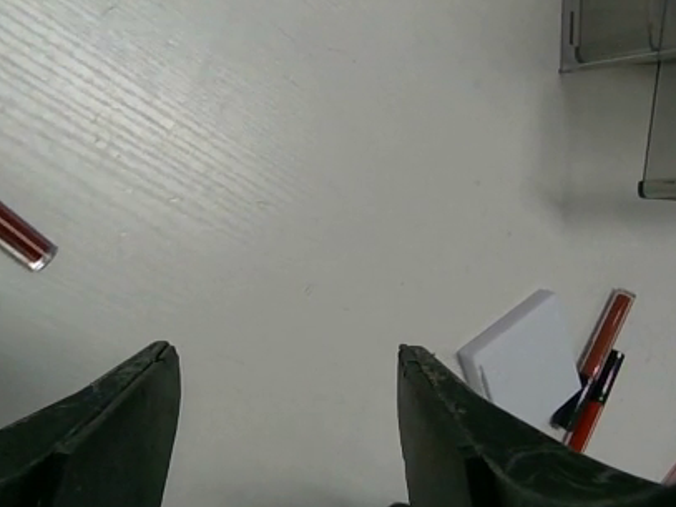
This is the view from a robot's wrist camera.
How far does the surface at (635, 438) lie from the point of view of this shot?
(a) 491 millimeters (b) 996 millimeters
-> a
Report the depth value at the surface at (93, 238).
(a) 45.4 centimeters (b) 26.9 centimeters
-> b
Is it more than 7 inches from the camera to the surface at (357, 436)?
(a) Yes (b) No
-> a
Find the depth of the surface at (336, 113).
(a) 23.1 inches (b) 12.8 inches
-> b
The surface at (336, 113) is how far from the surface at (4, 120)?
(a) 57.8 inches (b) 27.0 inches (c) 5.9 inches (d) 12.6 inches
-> c
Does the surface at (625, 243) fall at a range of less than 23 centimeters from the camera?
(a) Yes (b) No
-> b
